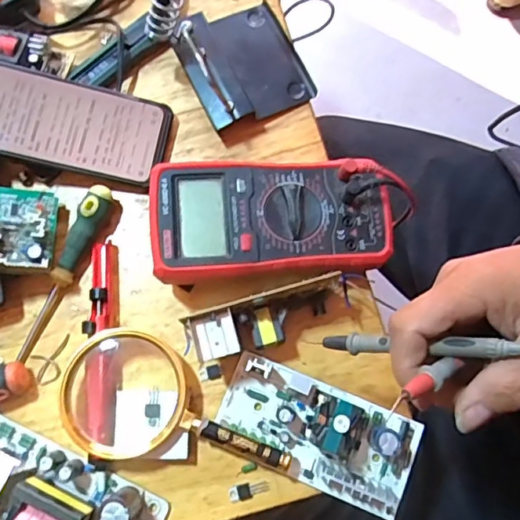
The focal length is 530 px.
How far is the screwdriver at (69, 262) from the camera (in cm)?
41.9
